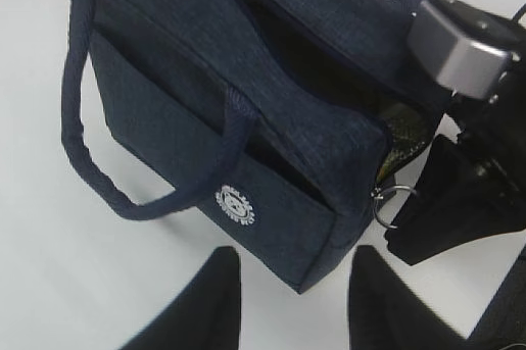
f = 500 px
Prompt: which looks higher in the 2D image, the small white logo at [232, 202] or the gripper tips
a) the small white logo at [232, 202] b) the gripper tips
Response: a)

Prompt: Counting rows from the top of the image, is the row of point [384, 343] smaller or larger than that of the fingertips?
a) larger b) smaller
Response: a)

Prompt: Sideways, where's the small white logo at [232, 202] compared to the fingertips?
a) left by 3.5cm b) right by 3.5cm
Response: a)

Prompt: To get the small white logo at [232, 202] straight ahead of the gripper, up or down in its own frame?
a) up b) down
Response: b)

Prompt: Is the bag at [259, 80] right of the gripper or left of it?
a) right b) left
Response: b)

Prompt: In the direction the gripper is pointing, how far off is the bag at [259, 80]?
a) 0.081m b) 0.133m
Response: b)

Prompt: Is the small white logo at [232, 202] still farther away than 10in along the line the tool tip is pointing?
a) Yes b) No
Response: b)

